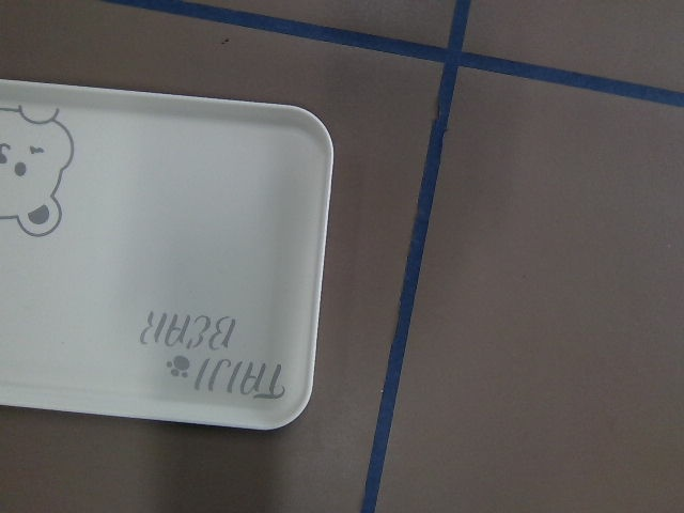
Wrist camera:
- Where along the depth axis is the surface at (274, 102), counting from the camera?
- 347 mm
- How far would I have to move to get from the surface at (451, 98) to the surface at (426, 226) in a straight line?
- 91 mm
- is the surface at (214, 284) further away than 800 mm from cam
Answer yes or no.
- no
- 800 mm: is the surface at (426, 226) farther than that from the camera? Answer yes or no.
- no
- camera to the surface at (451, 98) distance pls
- 348 mm
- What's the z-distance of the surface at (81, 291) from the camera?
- 348 mm
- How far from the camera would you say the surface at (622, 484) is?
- 356 mm
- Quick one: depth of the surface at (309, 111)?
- 347 mm
